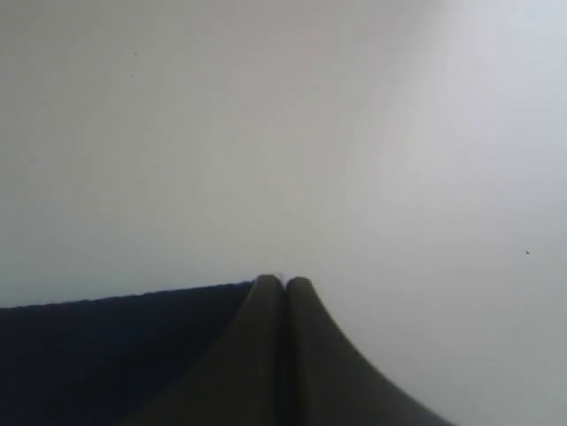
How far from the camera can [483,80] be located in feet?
0.747

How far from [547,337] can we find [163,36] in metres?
0.222

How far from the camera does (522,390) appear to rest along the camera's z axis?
0.156 metres

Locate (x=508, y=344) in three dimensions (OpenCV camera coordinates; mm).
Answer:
(84, 56, 164)

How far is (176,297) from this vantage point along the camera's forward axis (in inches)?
6.54

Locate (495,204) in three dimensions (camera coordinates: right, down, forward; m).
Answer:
(0.093, 0.005, 0.192)

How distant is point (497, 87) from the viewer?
22.6 centimetres

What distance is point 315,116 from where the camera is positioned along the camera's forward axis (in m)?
0.212

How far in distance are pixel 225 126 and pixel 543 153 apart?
15.0 cm

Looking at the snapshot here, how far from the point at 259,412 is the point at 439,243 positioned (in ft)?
0.459

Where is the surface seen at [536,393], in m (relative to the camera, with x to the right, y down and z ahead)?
(0.090, 0.071, 0.156)

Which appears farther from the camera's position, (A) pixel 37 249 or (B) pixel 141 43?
(B) pixel 141 43

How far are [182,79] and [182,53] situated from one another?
0.70 inches

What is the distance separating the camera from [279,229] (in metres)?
0.182

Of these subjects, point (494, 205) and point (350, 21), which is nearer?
point (494, 205)

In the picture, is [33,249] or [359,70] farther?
[359,70]

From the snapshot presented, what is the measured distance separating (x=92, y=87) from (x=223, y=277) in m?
0.117

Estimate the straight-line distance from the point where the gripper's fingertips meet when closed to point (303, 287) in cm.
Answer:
1.7

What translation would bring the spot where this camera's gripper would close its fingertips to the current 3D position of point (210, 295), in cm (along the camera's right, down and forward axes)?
(-2.7, 0.7, 4.7)

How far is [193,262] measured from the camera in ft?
0.569

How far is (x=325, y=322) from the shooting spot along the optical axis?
0.303ft

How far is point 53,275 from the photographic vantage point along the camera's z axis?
169 millimetres

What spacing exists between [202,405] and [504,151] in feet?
0.628

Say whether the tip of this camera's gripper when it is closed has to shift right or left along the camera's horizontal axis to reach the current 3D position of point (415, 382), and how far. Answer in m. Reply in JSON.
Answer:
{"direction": "right", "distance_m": 0.048}

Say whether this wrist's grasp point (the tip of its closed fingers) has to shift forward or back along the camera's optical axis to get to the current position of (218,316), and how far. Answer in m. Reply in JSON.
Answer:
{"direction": "forward", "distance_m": 0.043}
